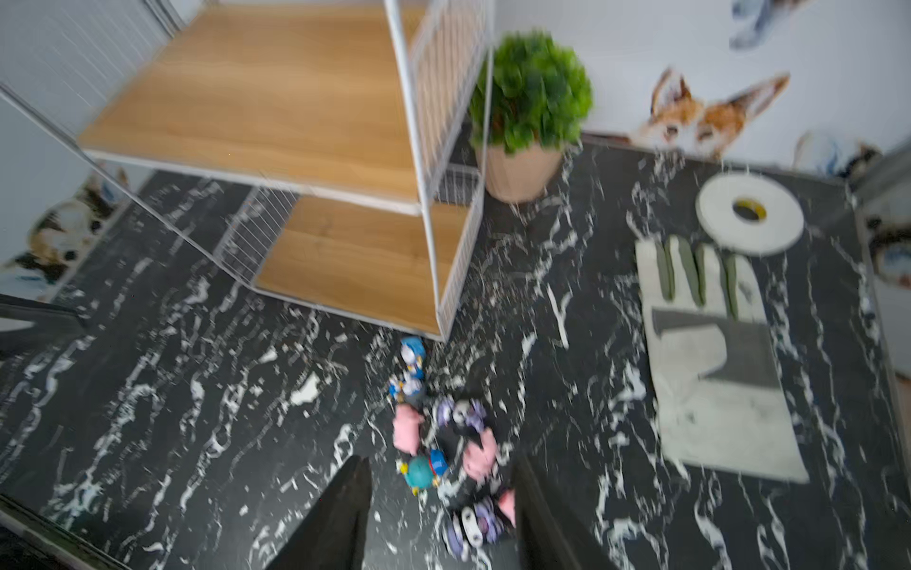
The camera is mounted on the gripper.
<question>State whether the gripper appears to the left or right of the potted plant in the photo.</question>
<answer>Left</answer>
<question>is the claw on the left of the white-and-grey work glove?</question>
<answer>Yep</answer>
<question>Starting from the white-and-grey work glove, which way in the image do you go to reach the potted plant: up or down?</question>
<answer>Up</answer>
